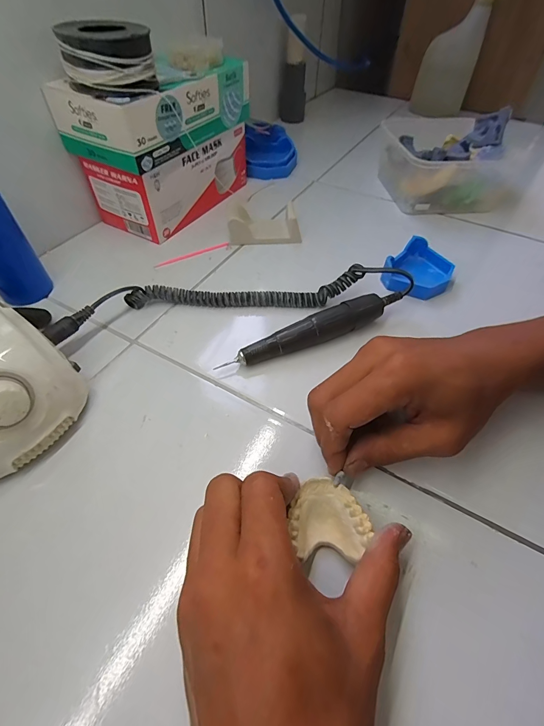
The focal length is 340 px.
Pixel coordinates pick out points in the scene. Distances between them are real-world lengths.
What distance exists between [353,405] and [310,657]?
0.391ft

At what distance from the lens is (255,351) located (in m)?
0.300

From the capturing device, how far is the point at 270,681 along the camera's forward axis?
0.133 m

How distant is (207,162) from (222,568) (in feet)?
1.465

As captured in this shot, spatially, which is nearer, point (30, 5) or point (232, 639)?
point (232, 639)

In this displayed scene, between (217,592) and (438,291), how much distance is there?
340 millimetres

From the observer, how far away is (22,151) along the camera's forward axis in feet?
1.344

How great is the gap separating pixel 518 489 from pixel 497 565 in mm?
62

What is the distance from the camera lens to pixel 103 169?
37.9 cm

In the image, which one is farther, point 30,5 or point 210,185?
point 30,5

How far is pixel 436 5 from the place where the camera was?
670 mm

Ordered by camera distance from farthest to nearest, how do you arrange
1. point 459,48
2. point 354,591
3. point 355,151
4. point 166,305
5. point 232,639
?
point 459,48, point 355,151, point 166,305, point 354,591, point 232,639

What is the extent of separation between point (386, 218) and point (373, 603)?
1.553 feet

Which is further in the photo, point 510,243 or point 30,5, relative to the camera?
point 30,5

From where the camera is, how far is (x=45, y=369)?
0.246 meters

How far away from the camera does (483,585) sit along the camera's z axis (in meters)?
0.212

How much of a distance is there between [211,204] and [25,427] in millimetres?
357

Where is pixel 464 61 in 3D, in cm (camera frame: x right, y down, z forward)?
(39.7, -62.3, 70.6)

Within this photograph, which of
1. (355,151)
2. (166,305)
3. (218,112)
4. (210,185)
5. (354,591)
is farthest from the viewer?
(355,151)

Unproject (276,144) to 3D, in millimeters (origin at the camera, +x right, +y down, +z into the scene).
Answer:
(7, -359, 561)

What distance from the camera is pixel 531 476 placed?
0.253m

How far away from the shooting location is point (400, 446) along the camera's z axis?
0.729 ft

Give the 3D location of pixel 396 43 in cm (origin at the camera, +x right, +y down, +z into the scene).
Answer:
(27.4, -70.0, 74.8)
